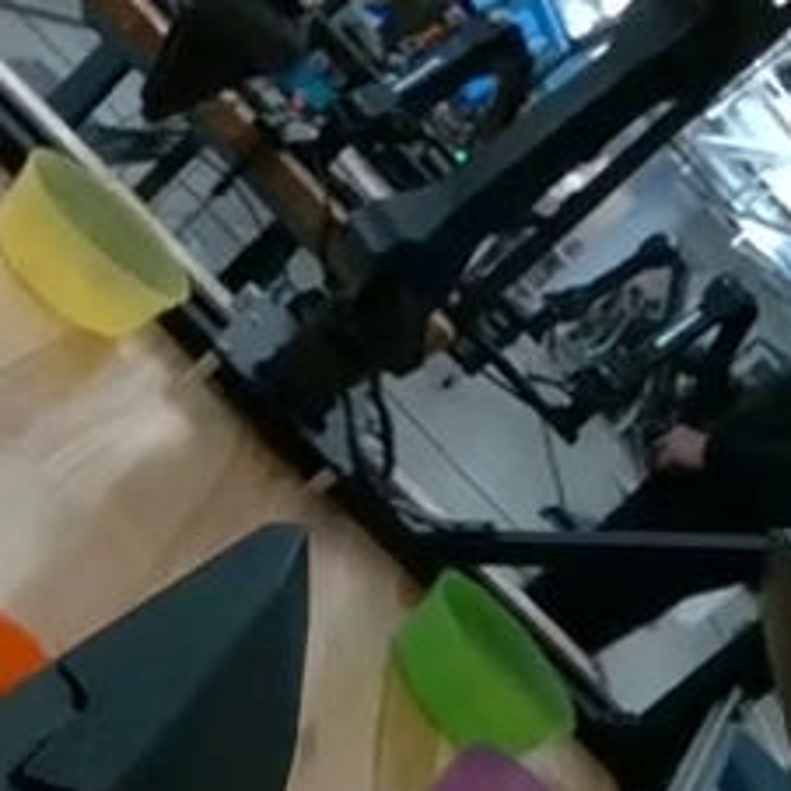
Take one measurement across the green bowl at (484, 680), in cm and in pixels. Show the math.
Actual size ≈ 10.8 cm
Edges: (415, 613), (546, 744)
Size in pixels = √((546 − 415)² + (744 − 613)²) = 185 px
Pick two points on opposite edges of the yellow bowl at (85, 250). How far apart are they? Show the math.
Actual size ≈ 10.3 cm
Edges: (14, 185), (160, 310)
Size in pixels = √((160 − 14)² + (310 − 185)²) = 192 px
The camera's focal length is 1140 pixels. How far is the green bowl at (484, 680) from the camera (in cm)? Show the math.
Distance = focal length × actual size ÷ size in pixels = 1140 × 10.8 ÷ 185 = 66.6 cm
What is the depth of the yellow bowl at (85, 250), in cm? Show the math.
Distance = focal length × actual size ÷ size in pixels = 1140 × 10.3 ÷ 192 = 61.2 cm
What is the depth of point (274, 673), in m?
0.092
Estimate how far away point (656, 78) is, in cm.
68.7
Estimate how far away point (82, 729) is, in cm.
6.7
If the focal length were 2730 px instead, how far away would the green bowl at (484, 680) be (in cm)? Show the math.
Distance = focal length × actual size ÷ size in pixels = 2730 × 10.8 ÷ 185 = 159.4 cm
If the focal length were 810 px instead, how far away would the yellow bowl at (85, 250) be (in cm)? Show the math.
Distance = focal length × actual size ÷ size in pixels = 810 × 10.3 ÷ 192 = 43.5 cm
